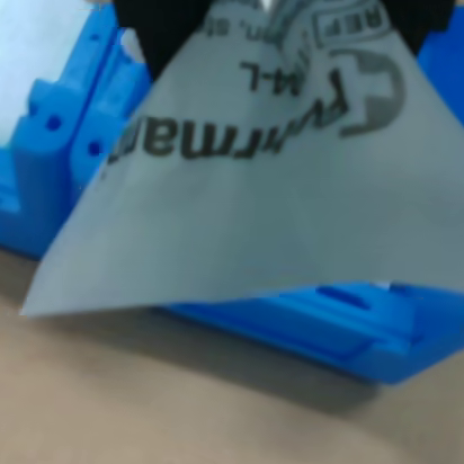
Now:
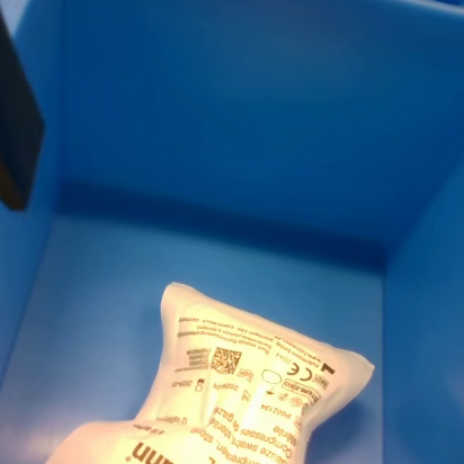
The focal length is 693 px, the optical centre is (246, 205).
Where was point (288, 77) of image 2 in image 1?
out of view
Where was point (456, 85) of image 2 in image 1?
out of view
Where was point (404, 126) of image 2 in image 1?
out of view
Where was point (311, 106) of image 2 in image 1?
out of view
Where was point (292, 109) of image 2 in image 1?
out of view
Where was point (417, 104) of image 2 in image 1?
out of view
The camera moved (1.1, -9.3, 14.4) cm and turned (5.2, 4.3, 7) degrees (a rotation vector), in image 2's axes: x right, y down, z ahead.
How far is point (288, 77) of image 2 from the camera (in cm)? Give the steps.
Same point in image 1: out of view, so can't triangulate
Depth: about 20.5 cm
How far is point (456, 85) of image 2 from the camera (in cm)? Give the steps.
Same point in image 1: out of view, so can't triangulate
Depth: about 19.8 cm
